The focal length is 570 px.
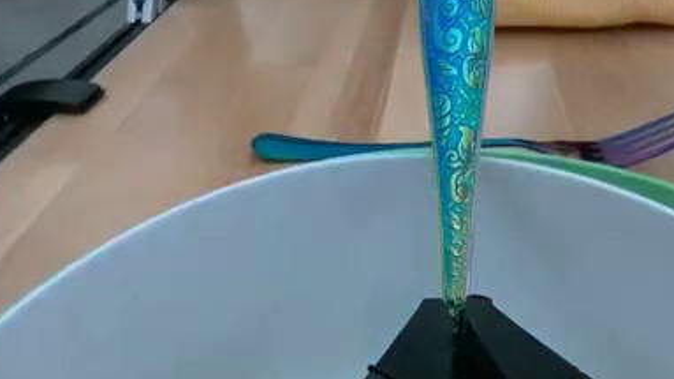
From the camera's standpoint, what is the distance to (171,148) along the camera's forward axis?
0.289m

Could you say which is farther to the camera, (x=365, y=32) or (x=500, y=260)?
(x=365, y=32)

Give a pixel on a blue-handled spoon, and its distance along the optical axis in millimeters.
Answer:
(458, 81), 113 millimeters

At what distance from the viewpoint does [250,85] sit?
1.105 feet

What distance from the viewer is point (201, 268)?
13.6 centimetres

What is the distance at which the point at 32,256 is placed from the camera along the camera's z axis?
23.5 cm

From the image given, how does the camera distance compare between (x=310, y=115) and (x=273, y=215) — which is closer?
(x=273, y=215)

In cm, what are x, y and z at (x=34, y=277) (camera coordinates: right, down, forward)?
(-11.3, 3.4, 22.5)

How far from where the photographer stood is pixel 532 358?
7.4 cm

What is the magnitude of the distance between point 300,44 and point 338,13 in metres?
0.058

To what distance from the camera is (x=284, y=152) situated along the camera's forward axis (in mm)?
271

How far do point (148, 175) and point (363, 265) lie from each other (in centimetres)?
16.0

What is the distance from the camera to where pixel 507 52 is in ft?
1.122

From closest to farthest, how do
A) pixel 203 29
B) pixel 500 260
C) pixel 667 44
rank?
pixel 500 260 < pixel 667 44 < pixel 203 29

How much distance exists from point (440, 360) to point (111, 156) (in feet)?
0.822

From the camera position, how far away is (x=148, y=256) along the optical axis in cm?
13.0

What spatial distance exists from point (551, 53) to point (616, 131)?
0.090 metres

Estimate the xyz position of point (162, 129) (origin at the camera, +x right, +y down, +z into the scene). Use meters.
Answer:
(-0.088, -0.030, 0.306)
